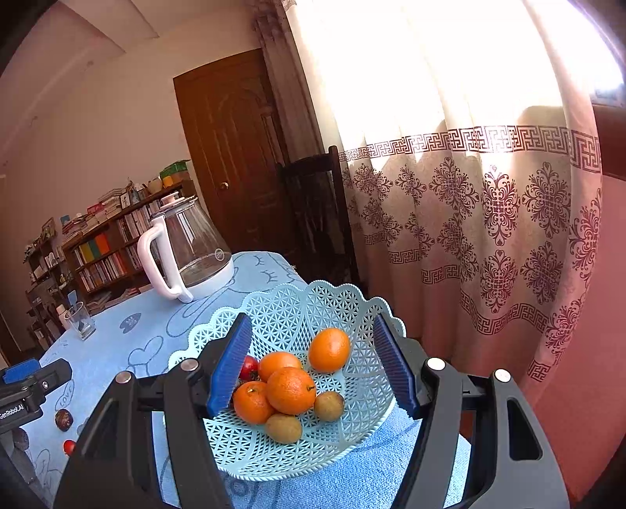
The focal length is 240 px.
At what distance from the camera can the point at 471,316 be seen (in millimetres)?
490

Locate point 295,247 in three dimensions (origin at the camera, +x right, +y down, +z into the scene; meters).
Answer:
(-0.130, -0.083, 2.138)

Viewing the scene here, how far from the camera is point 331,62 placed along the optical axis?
792 millimetres

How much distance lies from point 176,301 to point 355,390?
0.413 m

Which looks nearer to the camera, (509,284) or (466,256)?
(509,284)

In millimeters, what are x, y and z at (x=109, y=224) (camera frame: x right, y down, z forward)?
(-1738, -281, 1529)

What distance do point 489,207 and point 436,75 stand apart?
299 millimetres

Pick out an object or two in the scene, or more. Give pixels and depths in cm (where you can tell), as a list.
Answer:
- pale blue lattice basket (313,309): 26.6 cm
- dark fruit (63,419)
- loose red tomato (69,445)

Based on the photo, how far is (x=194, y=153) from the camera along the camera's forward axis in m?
1.720

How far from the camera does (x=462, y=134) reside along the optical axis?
1.217ft

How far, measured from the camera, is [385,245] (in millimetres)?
1062

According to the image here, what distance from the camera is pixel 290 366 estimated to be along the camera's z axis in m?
0.172

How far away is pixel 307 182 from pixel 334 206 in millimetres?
191

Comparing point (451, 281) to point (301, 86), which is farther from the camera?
point (301, 86)

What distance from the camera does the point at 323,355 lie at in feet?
0.657

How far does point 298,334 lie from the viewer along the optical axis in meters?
0.262

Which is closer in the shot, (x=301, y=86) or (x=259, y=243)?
(x=301, y=86)

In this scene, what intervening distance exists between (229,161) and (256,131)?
346mm
